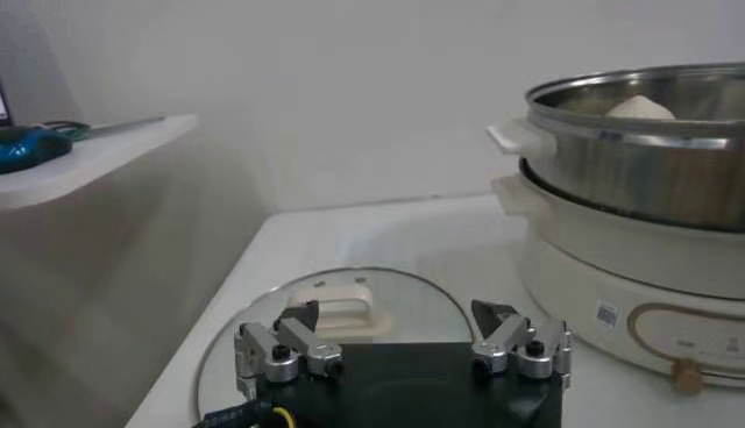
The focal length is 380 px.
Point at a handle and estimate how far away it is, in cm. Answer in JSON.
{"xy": [520, 138], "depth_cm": 33.7}
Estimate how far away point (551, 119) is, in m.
0.318
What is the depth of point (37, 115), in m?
0.667
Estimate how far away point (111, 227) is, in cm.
77.3
